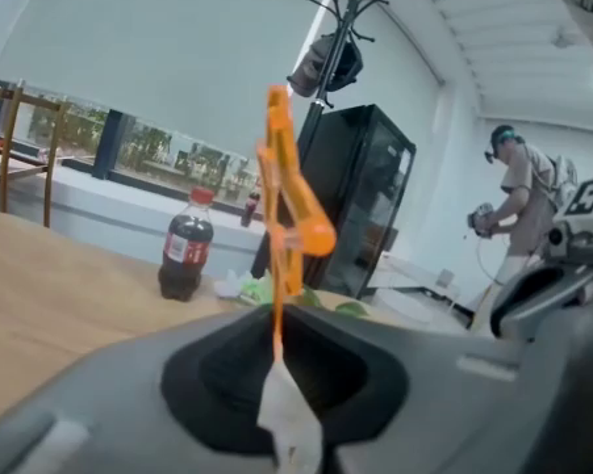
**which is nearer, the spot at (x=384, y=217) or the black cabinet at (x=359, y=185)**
The black cabinet at (x=359, y=185).

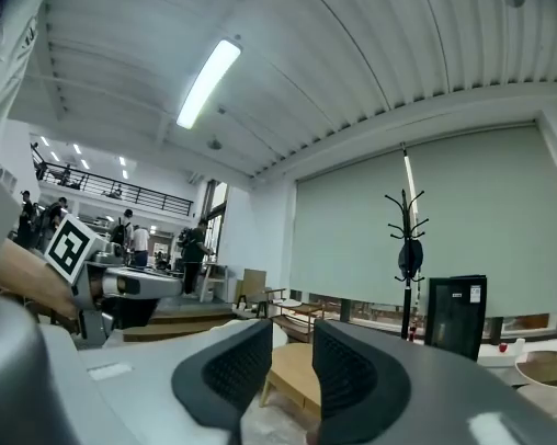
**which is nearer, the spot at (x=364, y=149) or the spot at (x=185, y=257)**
The spot at (x=364, y=149).

